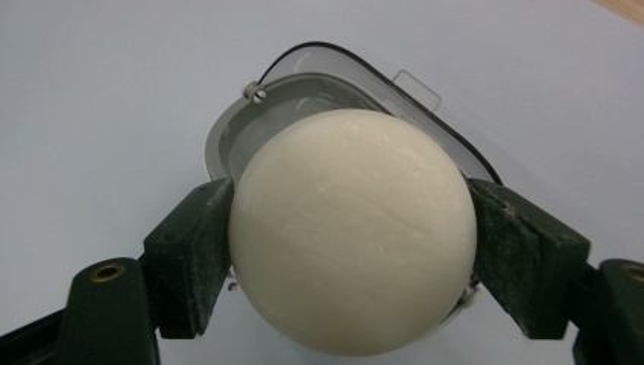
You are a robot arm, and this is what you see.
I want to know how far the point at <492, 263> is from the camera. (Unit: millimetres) 82 millimeters.
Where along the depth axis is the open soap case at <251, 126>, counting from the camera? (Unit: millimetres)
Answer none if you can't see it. 162 millimeters.
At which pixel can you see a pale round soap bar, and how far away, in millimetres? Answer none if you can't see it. <353, 228>, 75 millimeters
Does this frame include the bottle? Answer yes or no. No.
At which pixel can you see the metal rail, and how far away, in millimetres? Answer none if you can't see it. none
